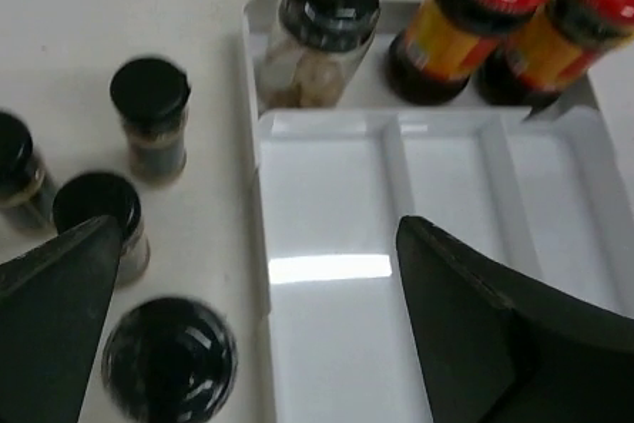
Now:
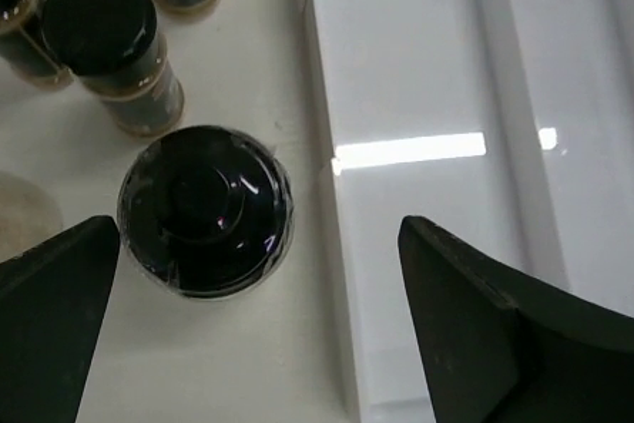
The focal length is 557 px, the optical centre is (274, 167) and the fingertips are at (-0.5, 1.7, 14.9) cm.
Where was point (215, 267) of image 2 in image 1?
[177, 412]
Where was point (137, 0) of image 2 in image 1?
[128, 196]
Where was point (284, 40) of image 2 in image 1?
[234, 205]
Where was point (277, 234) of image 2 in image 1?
[223, 385]
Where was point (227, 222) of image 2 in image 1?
[187, 377]
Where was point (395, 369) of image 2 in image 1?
out of view
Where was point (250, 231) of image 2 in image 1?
[203, 383]
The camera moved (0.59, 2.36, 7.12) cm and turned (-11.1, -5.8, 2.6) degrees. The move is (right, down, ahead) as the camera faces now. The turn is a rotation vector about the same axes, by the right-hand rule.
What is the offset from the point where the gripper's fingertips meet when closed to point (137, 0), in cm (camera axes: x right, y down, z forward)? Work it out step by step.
In image 1: (128, 196)
Lens distortion: small
Corrected for the turn = (128, 196) rotated by (11.1, 5.8, -2.6) degrees = (185, 93)
Shift in y = 93 − 0 = 93 px
Pixels from centre = 93 − 167 = -74 px
Depth = (focal length × move down − pixels from centre × move ahead) ÷ shift = (557 × 2.36 − (-74) × 7.12) ÷ 93 = (1314.52 − (-526.88)) ÷ 93 = 1841.4 ÷ 93 = 19.8 cm
Right of the camera = (x − centre x) × depth ÷ focal length = (137 − 274) × 19.8 ÷ 557 = -4.9 cm
Down from the camera = (y − centre y) × depth ÷ focal length = (0 − 167) × 19.8 ÷ 557 = -5.9 cm
Offset = (right, down, depth) − fingertips = (-4.9, -5.9, 19.8) − (-0.5, 1.7, 14.9) = (-4.4, -7.6, 4.9) cm
Between the fingers? no
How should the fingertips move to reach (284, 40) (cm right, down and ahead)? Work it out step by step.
In image 1: (234, 205)
Lens distortion: small
Corrected for the turn = (234, 205) rotated by (11.1, 5.8, -2.6) degrees = (290, 97)
Shift in y = 97 − 40 = 57 px
Pixels from centre = 97 − 167 = -70 px
Depth = (focal length × move down − pixels from centre × move ahead) ÷ shift = (557 × 2.36 − (-70) × 7.12) ÷ 57 = (1314.52 − (-498.4)) ÷ 57 = 1812.92 ÷ 57 = 31.8 cm
Right of the camera = (x − centre x) × depth ÷ focal length = (284 − 274) × 31.8 ÷ 557 = 0.6 cm
Down from the camera = (y − centre y) × depth ÷ focal length = (40 − 167) × 31.8 ÷ 557 = -7.3 cm
Offset = (right, down, depth) − fingertips = (0.6, -7.3, 31.8) − (-0.5, 1.7, 14.9) = (1.1, -9.0, 16.9) cm
Between the fingers? no
